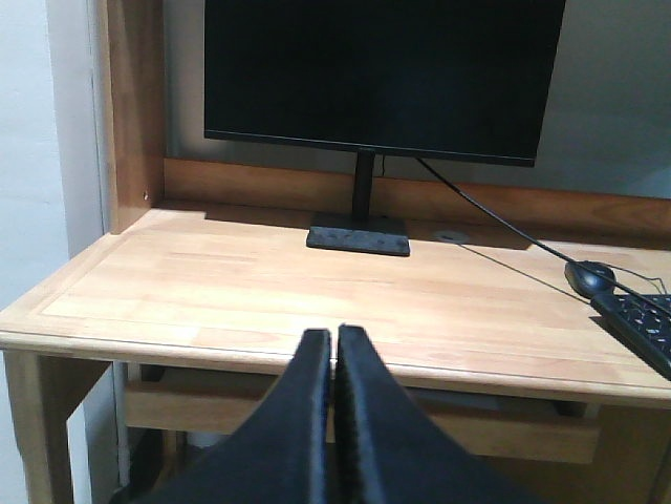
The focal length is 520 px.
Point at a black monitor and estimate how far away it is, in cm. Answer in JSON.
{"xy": [383, 74], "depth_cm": 82.6}
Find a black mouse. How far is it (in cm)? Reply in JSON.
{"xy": [589, 277], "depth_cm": 76.6}
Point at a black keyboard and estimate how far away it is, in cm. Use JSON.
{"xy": [640, 327], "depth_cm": 62.5}
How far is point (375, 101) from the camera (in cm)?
84.0
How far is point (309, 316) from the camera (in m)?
0.633
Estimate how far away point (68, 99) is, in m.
0.783
